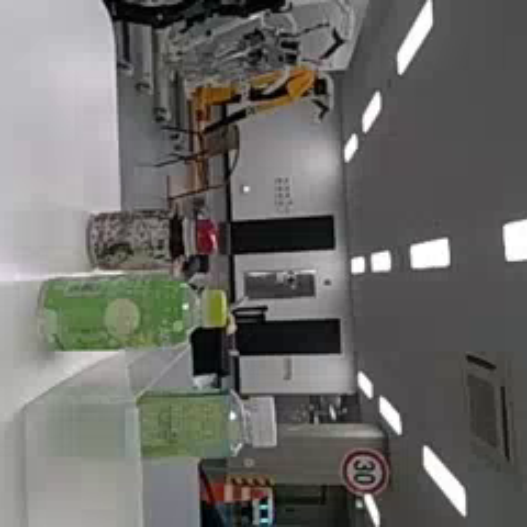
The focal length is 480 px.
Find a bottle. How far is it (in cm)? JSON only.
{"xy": [106, 312], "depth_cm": 37.9}
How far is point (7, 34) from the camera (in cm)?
36.1
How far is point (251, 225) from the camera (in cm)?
789.7
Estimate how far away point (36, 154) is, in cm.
40.0
